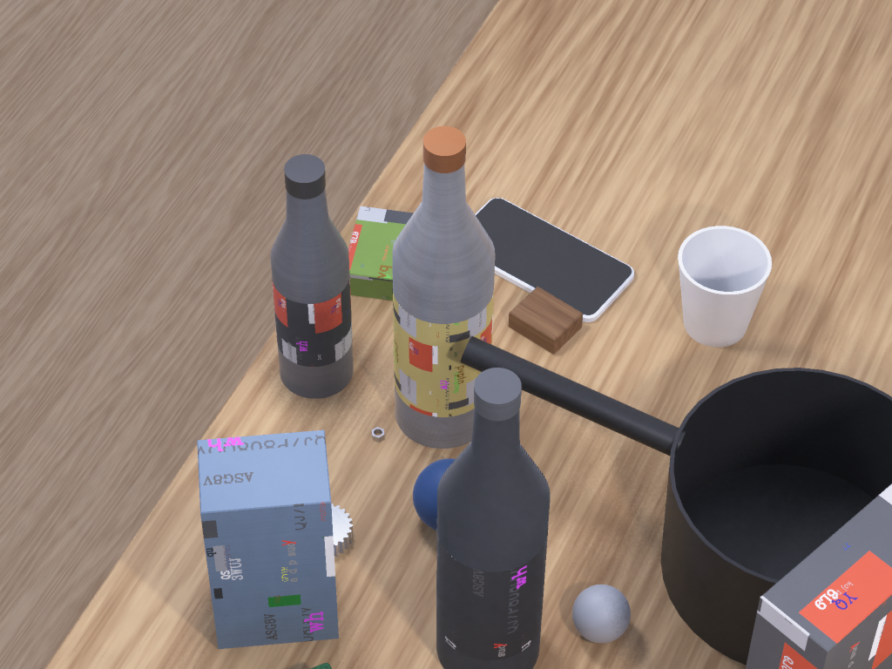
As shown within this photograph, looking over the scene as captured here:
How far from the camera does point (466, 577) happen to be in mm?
1492

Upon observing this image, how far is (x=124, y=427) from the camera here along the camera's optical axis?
2.920m

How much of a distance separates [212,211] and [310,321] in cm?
151.1

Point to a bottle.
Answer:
[491, 539]

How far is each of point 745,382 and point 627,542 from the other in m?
0.154

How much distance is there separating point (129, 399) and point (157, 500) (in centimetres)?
17.6

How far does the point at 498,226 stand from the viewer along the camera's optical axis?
74.18 inches

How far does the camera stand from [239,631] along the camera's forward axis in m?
1.598

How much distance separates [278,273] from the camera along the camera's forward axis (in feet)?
5.485

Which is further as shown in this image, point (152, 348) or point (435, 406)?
point (152, 348)

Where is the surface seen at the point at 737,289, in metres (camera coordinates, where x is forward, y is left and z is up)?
(1.821, -0.241, 0.037)

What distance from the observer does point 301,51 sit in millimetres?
3406

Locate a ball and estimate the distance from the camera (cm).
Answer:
(601, 613), 159.0 cm

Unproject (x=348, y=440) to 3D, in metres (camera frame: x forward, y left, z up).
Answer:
(1.742, 0.077, -0.084)

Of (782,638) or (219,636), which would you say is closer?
(782,638)

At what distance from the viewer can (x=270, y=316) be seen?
10.005ft

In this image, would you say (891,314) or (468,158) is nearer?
(891,314)

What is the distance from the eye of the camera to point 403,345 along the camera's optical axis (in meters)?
1.663

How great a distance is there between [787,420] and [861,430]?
5.7cm
